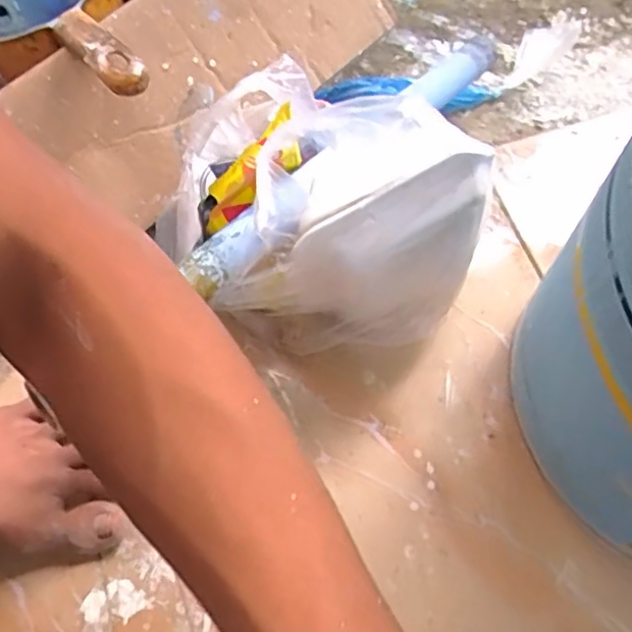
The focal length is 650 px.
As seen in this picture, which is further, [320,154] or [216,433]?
[320,154]

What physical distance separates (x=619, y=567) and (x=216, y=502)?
36.0cm

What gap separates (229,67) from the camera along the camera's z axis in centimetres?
52.7

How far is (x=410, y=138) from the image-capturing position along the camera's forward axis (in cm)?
38.8

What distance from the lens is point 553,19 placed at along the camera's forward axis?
66.8 centimetres

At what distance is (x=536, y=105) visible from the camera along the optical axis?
25.21 inches

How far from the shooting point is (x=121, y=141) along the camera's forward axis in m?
0.49

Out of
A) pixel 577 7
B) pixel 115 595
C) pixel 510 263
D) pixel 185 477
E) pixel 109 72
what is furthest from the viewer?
pixel 577 7

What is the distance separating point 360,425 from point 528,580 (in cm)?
15.6

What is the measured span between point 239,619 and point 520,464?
0.32 meters

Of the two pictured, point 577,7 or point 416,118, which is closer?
point 416,118

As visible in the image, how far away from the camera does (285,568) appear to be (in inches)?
9.29

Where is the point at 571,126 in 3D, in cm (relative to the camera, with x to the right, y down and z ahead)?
(24.1, -17.9, 62.2)

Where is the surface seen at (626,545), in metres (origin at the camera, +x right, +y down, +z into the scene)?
(0.215, 0.159, 0.480)

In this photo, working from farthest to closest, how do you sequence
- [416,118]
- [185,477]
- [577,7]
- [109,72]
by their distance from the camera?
1. [577,7]
2. [109,72]
3. [416,118]
4. [185,477]

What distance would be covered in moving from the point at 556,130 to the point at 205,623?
0.52 m

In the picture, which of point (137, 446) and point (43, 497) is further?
point (43, 497)

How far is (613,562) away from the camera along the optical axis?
1.575 ft

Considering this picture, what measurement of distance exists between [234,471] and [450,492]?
301mm

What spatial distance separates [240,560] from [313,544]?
2.7 cm

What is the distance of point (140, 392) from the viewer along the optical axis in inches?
9.42

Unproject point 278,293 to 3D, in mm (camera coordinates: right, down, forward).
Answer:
(-25, -15, 430)

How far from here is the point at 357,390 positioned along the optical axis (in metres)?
0.53
